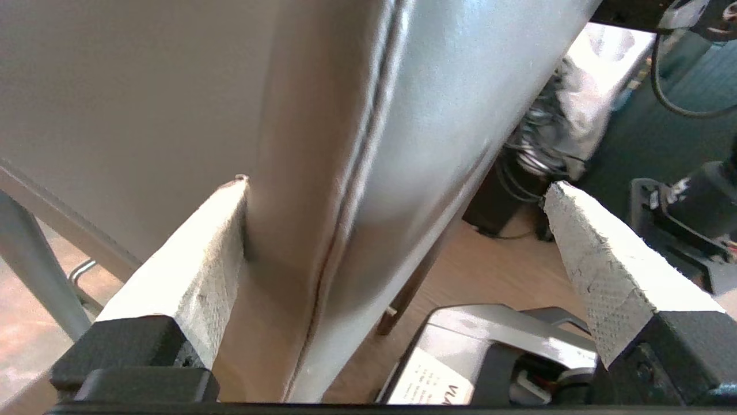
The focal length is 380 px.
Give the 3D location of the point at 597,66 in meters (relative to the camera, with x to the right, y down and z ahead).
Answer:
(0.473, -0.301, 0.769)

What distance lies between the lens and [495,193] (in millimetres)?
969

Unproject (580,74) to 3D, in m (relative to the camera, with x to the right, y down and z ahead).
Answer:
(0.443, -0.289, 0.783)

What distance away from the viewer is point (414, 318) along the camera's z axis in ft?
2.817

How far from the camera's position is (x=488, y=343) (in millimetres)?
557

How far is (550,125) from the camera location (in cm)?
85.0

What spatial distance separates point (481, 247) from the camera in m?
1.040

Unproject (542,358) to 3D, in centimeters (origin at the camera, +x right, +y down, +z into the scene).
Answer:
(25.2, 21.5, 54.3)

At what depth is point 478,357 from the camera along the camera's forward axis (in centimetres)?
54.1

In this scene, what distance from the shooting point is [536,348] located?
55.6cm

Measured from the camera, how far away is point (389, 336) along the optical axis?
31.91 inches

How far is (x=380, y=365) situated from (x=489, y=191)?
514 millimetres

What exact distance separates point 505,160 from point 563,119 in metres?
0.154

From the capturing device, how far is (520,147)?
34.91 inches
